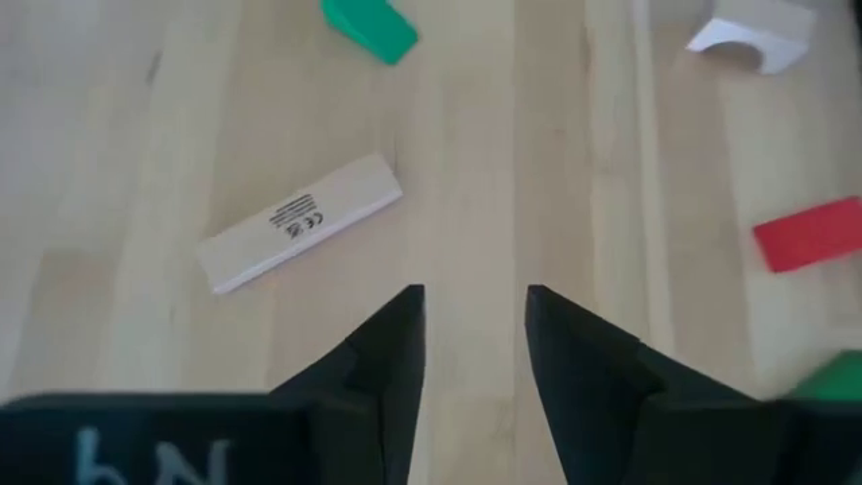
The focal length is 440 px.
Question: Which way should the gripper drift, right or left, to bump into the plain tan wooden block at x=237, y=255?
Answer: left

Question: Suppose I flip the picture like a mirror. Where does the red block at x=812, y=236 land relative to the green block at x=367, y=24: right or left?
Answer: left

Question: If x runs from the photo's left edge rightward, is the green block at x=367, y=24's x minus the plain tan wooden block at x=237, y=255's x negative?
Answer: no

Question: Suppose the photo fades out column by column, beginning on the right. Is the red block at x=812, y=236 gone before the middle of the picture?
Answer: yes

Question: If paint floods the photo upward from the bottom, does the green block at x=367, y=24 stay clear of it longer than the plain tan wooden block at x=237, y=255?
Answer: yes

